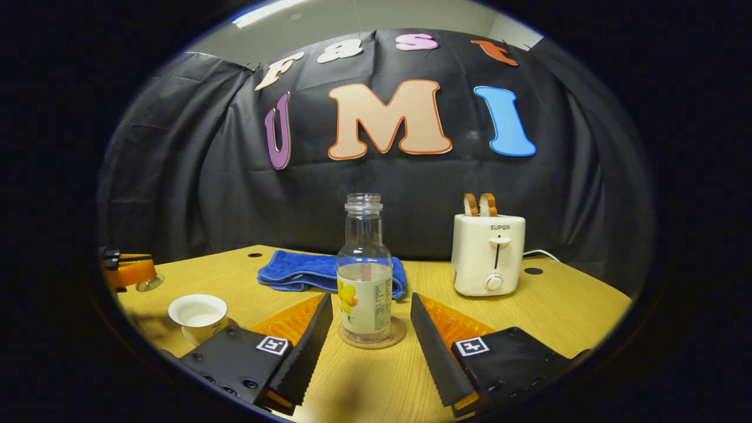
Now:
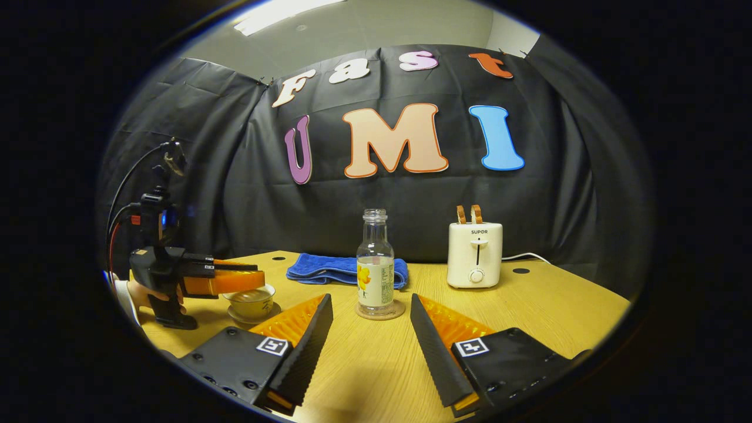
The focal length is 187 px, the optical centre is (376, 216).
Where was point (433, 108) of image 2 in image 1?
[434, 85]
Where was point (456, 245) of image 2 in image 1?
[468, 243]
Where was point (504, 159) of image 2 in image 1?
[514, 144]
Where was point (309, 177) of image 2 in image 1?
[288, 160]
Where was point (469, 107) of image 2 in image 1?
[473, 87]
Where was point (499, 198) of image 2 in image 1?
[509, 186]
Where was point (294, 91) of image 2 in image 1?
[279, 73]
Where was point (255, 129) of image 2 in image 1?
[236, 113]
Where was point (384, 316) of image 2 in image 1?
[379, 344]
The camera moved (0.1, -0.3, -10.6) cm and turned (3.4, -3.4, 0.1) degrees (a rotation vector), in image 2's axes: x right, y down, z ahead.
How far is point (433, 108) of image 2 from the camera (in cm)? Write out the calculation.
Match in image 1: (434, 85)
Lens distortion: too large to triangulate
Estimated depth ≈ 57.7 cm
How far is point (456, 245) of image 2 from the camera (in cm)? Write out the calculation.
Match in image 1: (468, 243)
Lens distortion: too large to triangulate
Estimated depth ≈ 37.7 cm
